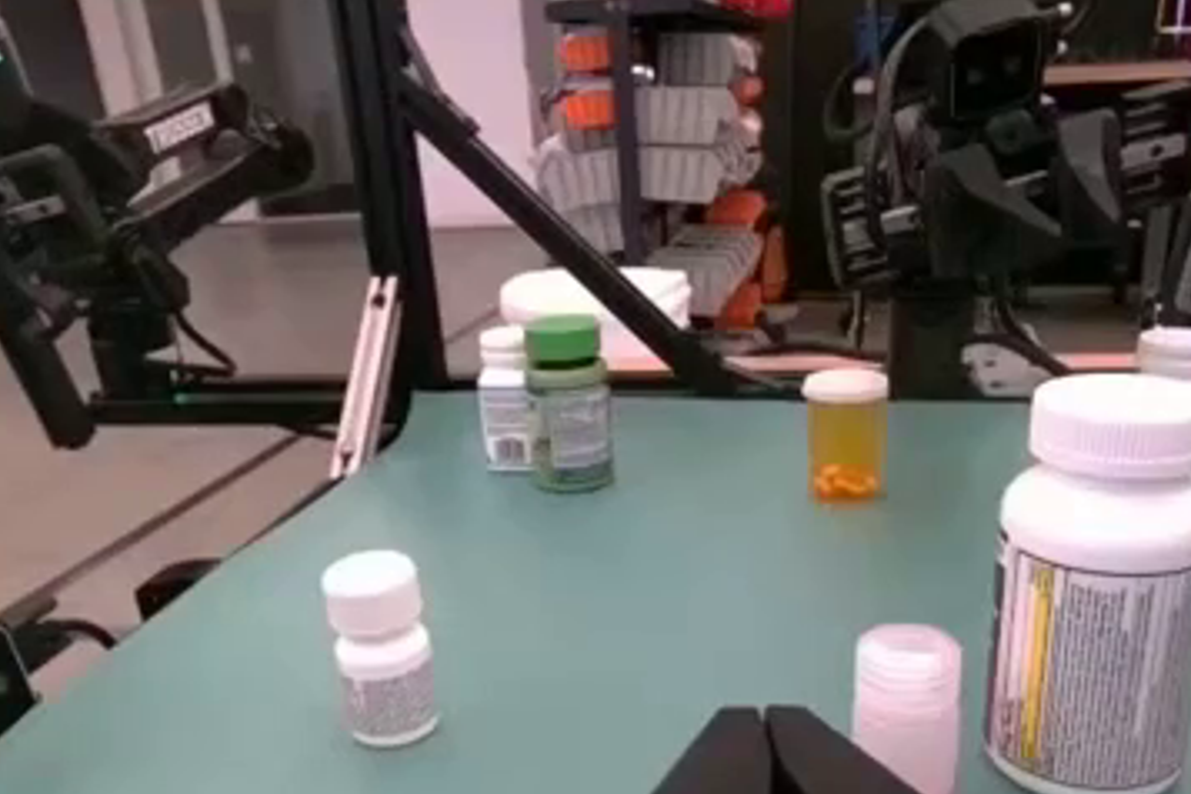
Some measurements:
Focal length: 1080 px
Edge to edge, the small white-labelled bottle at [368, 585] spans 3.4 cm.
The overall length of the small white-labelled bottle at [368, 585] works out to 7.3 cm.
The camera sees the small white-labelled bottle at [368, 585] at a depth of 38.3 cm.
